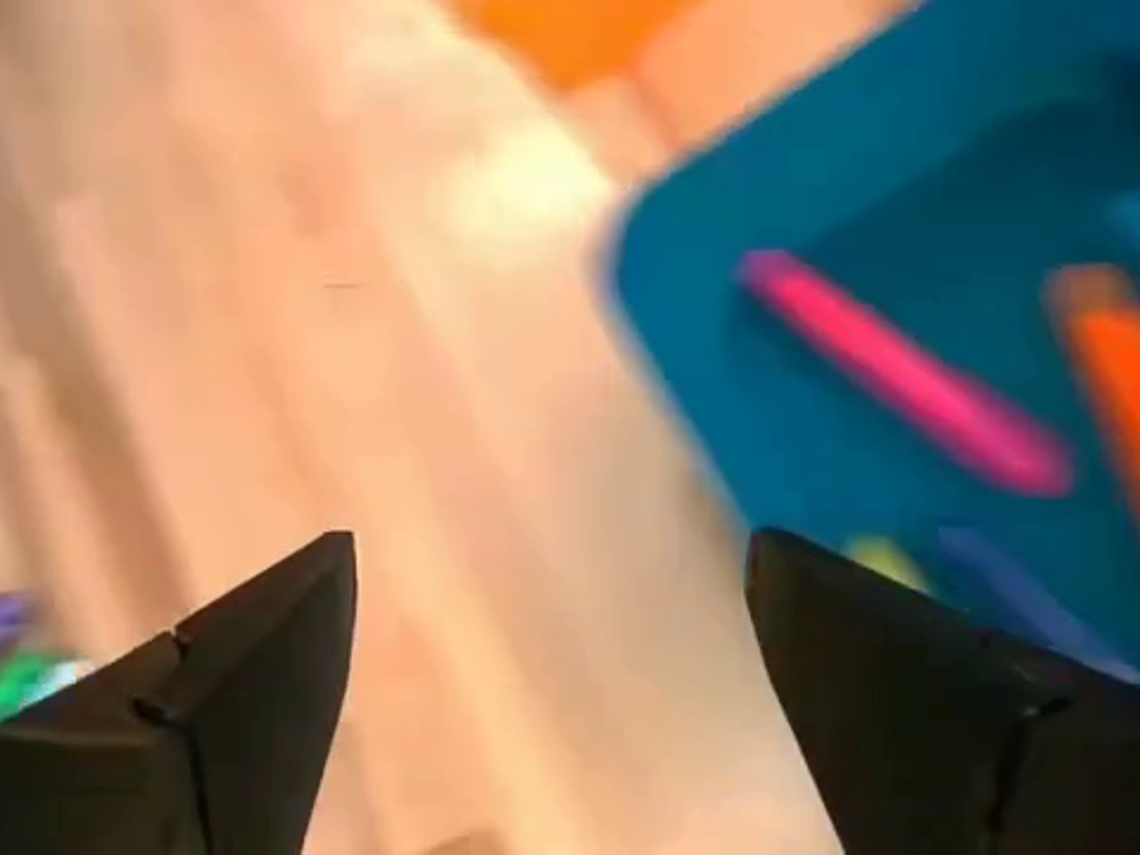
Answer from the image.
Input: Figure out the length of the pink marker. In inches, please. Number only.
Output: 3.6
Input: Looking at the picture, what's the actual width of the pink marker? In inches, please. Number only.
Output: 0.6
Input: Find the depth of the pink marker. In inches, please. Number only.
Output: 7.4
